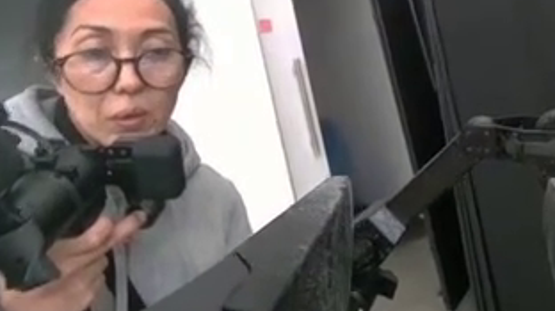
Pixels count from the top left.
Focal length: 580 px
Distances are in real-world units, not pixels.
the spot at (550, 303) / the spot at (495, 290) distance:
0.24 m
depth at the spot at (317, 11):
3.48 m
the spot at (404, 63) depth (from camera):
2.51 m
